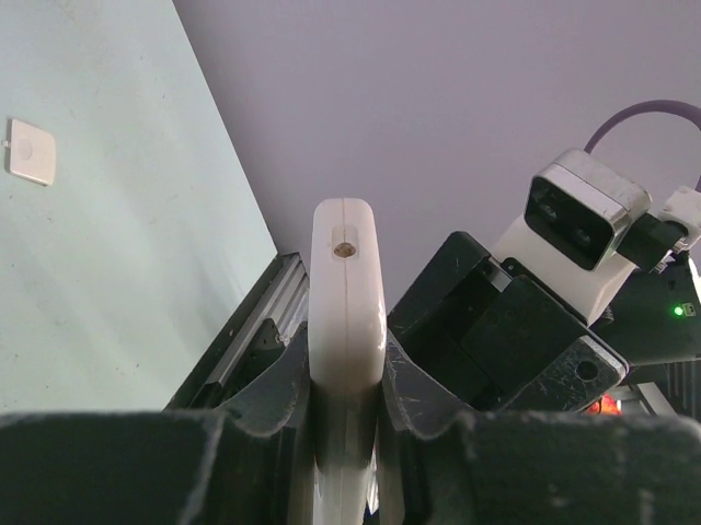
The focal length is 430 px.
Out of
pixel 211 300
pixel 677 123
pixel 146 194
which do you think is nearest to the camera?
pixel 146 194

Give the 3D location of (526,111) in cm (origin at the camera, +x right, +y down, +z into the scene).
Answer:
(27.2, -24.4, 67.2)

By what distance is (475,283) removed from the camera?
218 millimetres

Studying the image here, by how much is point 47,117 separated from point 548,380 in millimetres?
452

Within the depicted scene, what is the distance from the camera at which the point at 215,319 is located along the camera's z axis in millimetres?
562

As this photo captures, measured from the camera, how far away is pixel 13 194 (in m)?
0.339

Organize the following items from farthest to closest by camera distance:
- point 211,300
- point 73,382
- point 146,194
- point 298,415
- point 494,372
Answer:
point 211,300
point 146,194
point 73,382
point 494,372
point 298,415

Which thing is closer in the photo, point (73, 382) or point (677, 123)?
point (73, 382)

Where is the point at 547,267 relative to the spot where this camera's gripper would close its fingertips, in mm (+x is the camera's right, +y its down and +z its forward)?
(97, -17, 61)

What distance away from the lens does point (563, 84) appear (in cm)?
64.6

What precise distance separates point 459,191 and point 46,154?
590mm

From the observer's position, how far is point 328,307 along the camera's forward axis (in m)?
0.093

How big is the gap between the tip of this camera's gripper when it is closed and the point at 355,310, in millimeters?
57

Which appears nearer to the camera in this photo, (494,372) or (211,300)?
(494,372)

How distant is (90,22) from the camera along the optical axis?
45.7 cm

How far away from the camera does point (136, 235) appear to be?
45.6 centimetres

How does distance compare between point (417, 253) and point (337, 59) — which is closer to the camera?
point (337, 59)

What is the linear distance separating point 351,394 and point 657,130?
0.770m

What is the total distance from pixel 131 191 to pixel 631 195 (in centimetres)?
46.3

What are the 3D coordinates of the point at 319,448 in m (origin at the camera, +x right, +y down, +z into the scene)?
(-0.009, 0.045, 0.104)

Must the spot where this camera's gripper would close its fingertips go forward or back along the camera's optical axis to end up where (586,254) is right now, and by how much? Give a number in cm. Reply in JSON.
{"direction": "forward", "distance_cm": 4.3}

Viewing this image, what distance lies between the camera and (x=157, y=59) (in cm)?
55.7

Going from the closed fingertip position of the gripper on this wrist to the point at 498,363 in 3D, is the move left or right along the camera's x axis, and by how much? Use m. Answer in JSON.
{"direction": "right", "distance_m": 0.070}

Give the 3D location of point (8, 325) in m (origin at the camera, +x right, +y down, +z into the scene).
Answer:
(-0.258, 0.045, 0.314)

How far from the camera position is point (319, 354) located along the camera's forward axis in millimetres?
91

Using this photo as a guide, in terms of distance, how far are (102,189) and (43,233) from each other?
85 millimetres

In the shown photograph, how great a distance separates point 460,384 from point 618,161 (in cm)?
64.3
